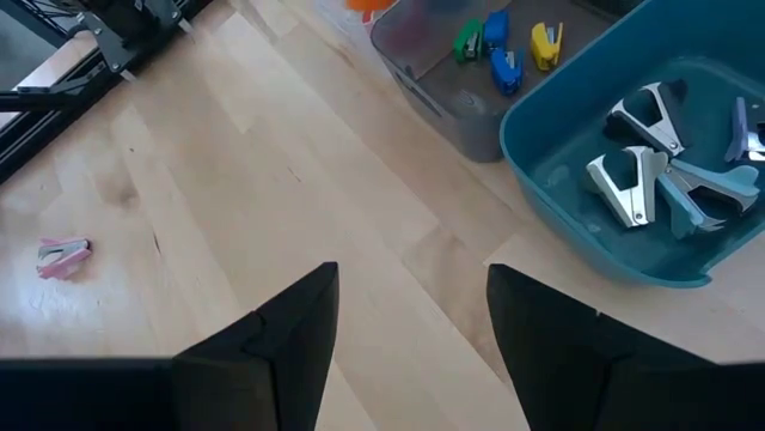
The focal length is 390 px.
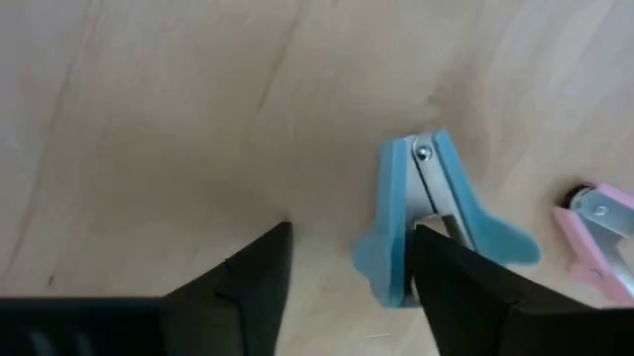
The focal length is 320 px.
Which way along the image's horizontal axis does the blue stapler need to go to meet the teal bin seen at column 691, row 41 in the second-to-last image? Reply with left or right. right
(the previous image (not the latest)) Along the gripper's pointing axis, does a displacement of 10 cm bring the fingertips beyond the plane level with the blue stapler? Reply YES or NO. NO
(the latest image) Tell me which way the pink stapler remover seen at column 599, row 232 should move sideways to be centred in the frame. left
